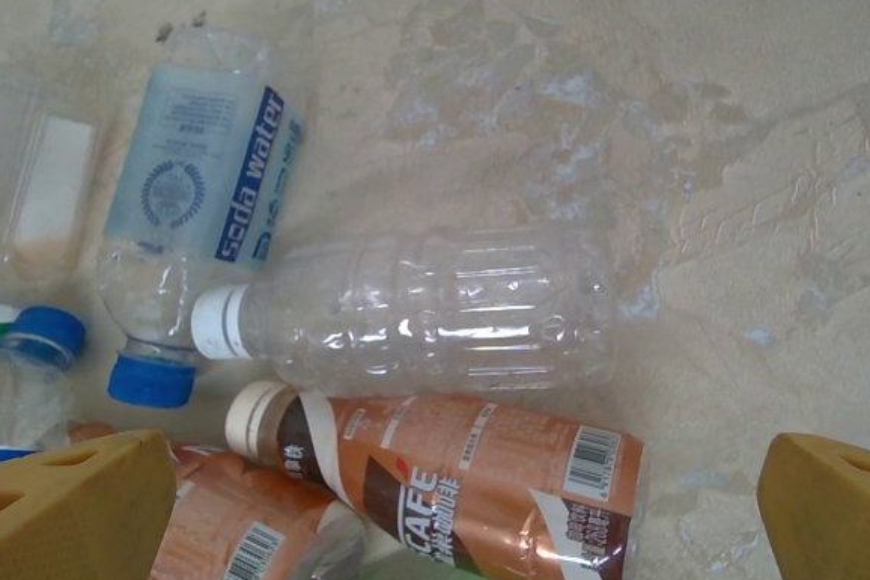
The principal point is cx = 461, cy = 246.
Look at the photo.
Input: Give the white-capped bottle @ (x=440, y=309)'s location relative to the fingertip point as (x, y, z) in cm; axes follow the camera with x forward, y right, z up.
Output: (10.8, -0.8, 1.2)
